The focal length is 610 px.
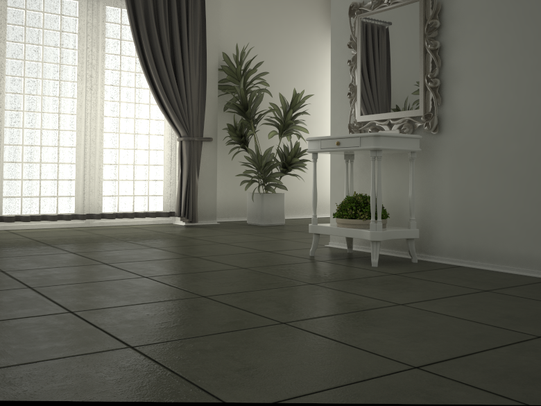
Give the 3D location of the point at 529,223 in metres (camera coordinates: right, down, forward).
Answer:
(1.44, 0.11, 3.45)

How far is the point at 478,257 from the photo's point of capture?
3.73 metres

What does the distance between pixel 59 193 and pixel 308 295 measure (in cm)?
387

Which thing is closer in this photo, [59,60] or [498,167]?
[498,167]

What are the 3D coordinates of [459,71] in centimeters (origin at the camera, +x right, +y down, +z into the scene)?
(118, -82, 379)

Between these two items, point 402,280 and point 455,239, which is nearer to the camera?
point 402,280

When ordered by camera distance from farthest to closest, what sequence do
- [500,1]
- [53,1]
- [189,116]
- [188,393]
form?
[189,116] > [53,1] > [500,1] > [188,393]

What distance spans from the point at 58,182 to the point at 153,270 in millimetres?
2779

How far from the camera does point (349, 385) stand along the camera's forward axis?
5.25 ft

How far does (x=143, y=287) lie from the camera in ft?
9.62

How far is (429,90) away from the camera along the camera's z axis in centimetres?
391

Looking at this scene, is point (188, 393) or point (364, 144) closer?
point (188, 393)

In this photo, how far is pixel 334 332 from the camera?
2.13 m

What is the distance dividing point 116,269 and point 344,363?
6.61 feet

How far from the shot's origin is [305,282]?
313cm

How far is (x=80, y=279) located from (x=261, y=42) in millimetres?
5153

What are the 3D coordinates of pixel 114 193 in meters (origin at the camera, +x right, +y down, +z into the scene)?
(-1.57, -0.10, 6.15)

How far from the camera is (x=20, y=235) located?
5.38 metres

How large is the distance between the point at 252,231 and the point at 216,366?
4.30m

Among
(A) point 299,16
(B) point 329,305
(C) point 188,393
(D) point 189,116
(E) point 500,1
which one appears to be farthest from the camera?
(A) point 299,16

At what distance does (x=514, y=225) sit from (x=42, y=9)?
15.2ft

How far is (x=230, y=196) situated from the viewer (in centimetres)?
744

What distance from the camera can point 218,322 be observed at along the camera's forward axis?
2260 millimetres
